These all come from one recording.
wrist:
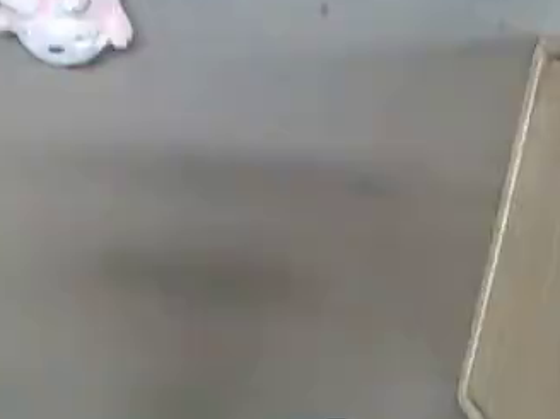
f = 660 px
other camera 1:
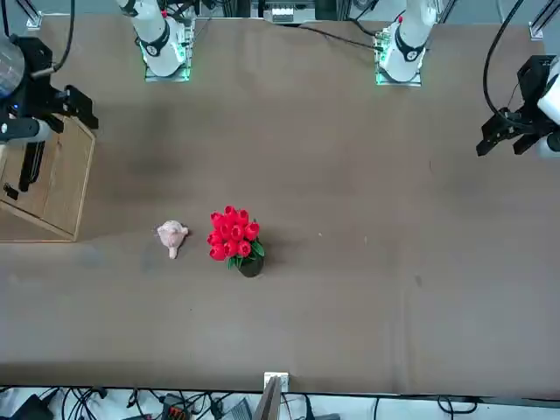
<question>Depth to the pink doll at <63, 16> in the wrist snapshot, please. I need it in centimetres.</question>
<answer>I'd say 44.5 cm.</answer>
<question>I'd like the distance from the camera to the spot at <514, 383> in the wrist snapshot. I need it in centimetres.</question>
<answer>Around 55.9 cm.</answer>
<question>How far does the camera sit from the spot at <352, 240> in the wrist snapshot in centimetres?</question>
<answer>I'd say 59.8 cm.</answer>
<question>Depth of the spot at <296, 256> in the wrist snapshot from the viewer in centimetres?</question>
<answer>That's 59.6 cm.</answer>
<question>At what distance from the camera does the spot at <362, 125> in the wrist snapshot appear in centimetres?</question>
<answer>57.1 cm.</answer>
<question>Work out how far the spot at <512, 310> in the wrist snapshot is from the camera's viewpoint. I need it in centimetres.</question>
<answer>57.3 cm.</answer>
